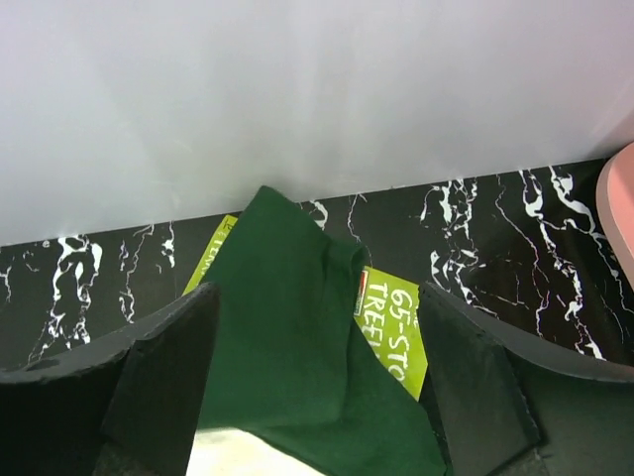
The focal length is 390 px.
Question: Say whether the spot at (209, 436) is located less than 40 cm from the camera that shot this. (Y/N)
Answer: Y

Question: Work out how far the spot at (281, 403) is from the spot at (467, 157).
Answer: It comes to 26.0 cm.

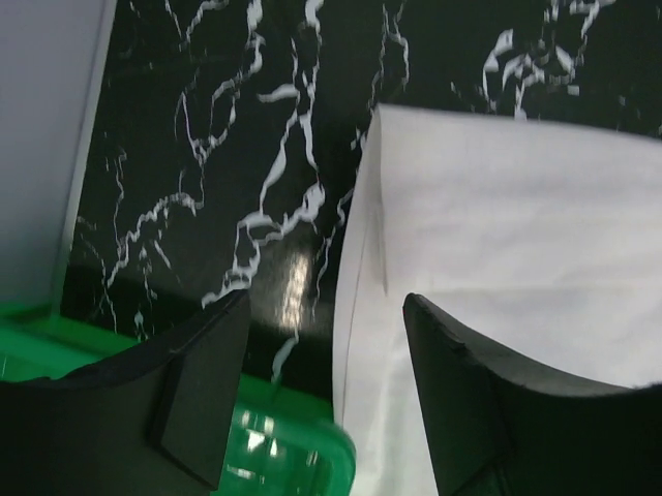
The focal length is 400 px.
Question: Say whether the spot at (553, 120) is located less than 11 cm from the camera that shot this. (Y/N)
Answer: N

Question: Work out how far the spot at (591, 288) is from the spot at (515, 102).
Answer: It comes to 10.9 cm.

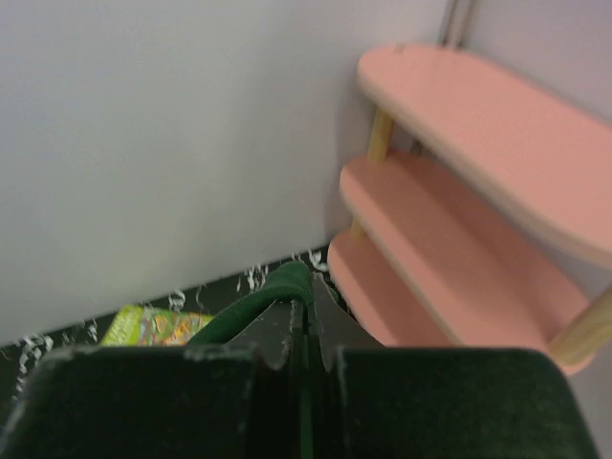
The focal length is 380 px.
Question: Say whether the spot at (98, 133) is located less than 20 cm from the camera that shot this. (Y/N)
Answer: N

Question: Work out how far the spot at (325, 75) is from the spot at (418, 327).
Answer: It comes to 38.8 cm.

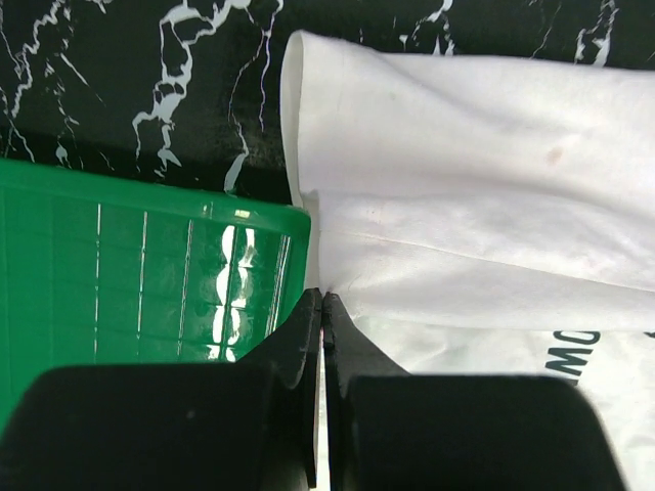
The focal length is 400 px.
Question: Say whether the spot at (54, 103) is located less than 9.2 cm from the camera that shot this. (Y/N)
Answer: N

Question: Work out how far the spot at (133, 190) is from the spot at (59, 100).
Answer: It comes to 9.3 cm.

